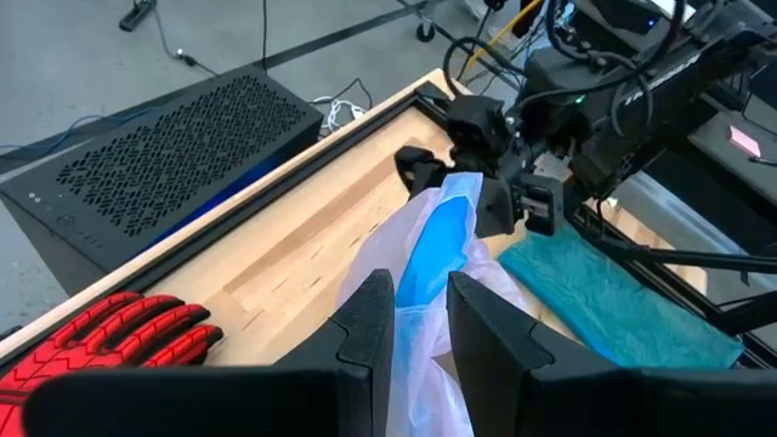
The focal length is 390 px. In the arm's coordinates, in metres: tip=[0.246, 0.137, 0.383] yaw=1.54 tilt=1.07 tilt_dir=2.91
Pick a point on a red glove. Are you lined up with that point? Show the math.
Red glove: at (115, 340)
Going straight down, the gripper lands: below the image
Gap right in the image ≈ -0.162 m
Gap up in the image ≈ 0.089 m
Image right, in the arm's axes = (cos(yaw), sin(yaw)) = (cos(1.54), sin(1.54)) = (0.031, 1.000)
Image up, in the arm's axes = (-sin(yaw), cos(yaw)) = (-1.000, 0.031)
Move = gap right × image right + gap up × image up = -0.162 × (0.031, 1.000) + 0.089 × (-1.000, 0.031) = (-0.094, -0.159) m
Goal = tip + move = (0.246, 0.137) + (-0.094, -0.159) = (0.152, -0.022) m
Length of the move = √((-0.094)² + (-0.159)²) = 0.185 m
Lined up (within 0.02 m)? 0.185 ≥ 0.02, so no
